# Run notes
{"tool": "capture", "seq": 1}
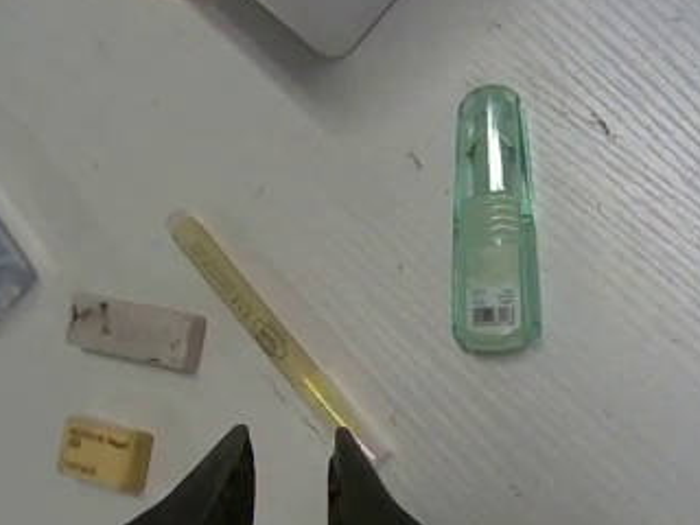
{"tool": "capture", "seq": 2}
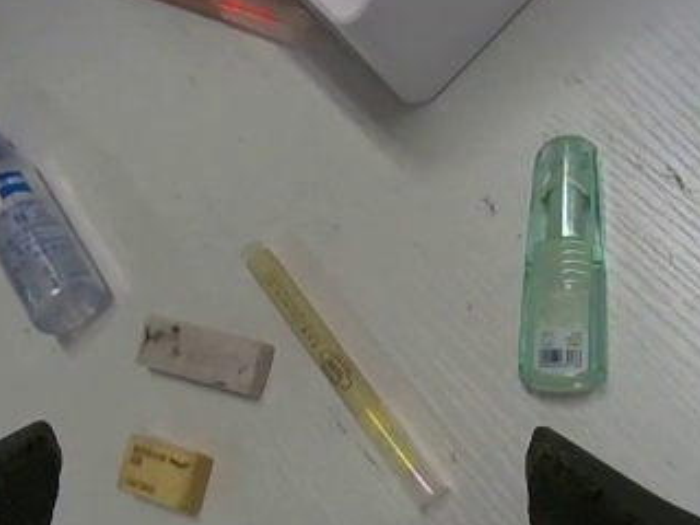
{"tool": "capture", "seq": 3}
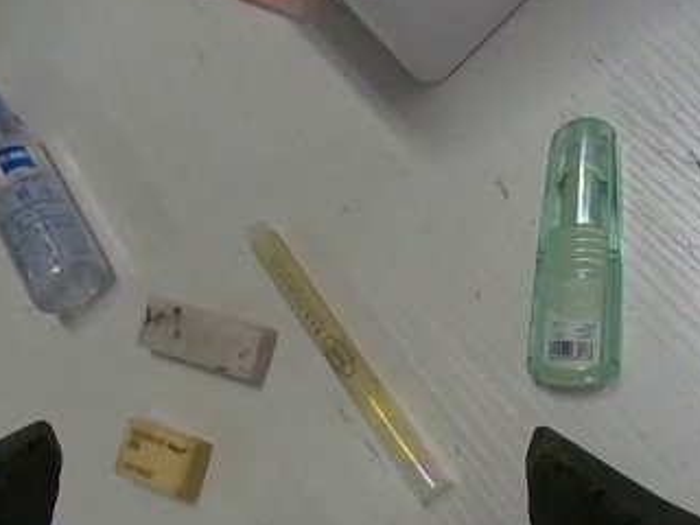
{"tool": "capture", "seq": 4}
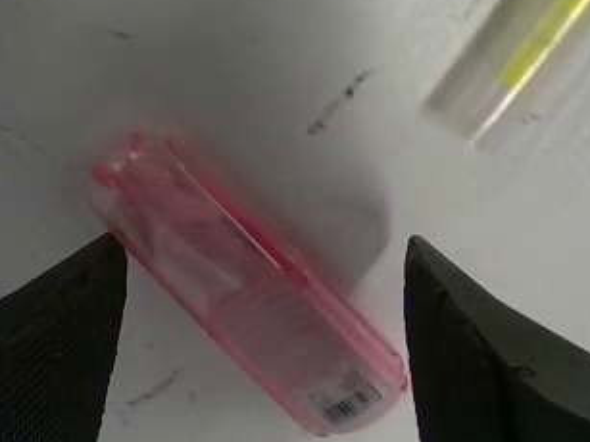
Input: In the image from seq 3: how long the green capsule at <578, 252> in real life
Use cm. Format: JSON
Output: {"result_cm": 8.6}
